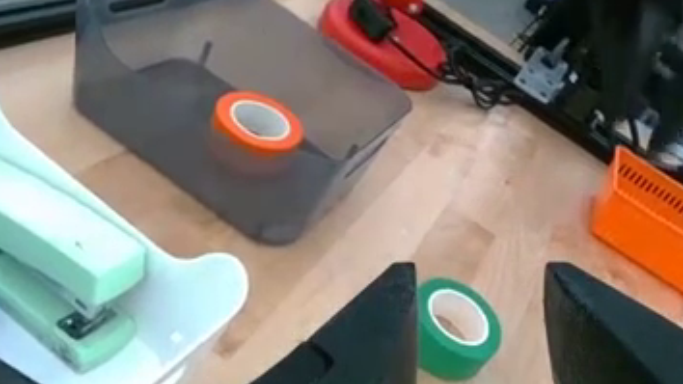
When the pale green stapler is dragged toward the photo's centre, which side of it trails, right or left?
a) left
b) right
a)
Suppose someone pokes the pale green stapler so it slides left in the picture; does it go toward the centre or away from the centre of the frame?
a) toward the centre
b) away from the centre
b)
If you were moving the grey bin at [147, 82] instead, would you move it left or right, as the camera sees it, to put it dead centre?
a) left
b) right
b)
